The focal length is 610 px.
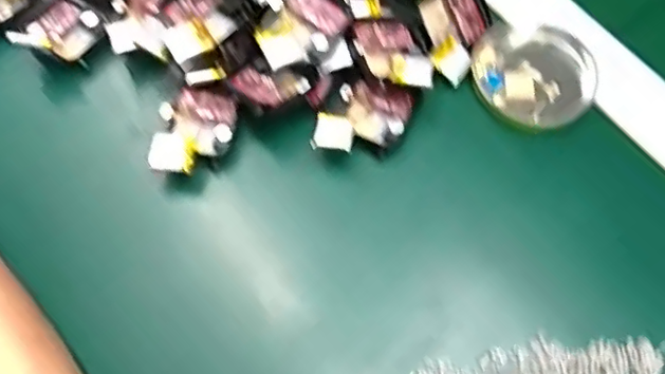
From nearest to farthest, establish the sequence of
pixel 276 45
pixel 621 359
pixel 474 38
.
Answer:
pixel 621 359
pixel 276 45
pixel 474 38

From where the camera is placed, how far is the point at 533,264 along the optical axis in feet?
1.068

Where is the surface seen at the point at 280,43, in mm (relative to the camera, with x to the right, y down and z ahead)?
(-26, -71, 308)

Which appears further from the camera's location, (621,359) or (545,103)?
(545,103)

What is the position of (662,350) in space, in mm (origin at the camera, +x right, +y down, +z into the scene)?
(150, 74, 268)

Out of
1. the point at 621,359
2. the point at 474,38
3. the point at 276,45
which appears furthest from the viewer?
the point at 474,38

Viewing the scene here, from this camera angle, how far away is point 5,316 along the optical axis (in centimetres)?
22.3

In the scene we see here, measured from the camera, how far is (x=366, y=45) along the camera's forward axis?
32.3 cm

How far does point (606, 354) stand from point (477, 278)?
0.081 metres

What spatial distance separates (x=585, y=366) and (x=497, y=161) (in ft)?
0.391

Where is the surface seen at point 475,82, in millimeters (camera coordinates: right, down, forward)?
(78, -57, 332)

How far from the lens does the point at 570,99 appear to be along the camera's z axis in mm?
328

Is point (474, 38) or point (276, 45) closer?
point (276, 45)

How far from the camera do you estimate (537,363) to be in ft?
0.876

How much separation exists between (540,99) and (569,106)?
1.5cm

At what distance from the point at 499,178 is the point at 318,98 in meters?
0.109

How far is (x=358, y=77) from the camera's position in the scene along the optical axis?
32.5 cm

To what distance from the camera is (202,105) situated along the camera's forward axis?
12.66 inches

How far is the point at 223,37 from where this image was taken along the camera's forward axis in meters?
0.319

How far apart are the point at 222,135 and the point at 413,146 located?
0.103 metres

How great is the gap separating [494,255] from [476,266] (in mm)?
12

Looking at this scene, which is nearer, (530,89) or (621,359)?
(621,359)

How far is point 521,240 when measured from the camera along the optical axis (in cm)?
32.9
